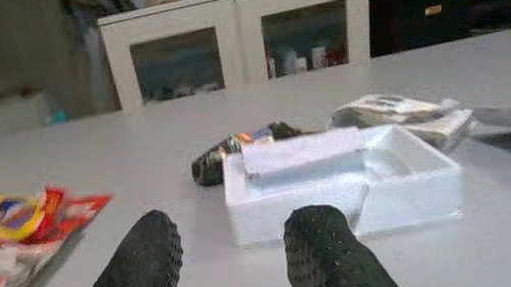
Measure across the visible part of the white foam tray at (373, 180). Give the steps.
Actual size ≈ 14.7 cm
Edges: (227, 205), (458, 166)
Size in pixels = √((458 − 227)² + (205 − 166)²) = 234 px
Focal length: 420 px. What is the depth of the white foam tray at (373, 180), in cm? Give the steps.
Depth = focal length × actual size / size in pixels = 420 × 14.7 / 234 = 26.4 cm
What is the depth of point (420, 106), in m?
0.383
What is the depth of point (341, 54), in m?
1.158
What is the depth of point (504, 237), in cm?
23.8
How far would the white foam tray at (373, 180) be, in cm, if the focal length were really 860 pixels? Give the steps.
Depth = focal length × actual size / size in pixels = 860 × 14.7 / 234 = 54.0 cm
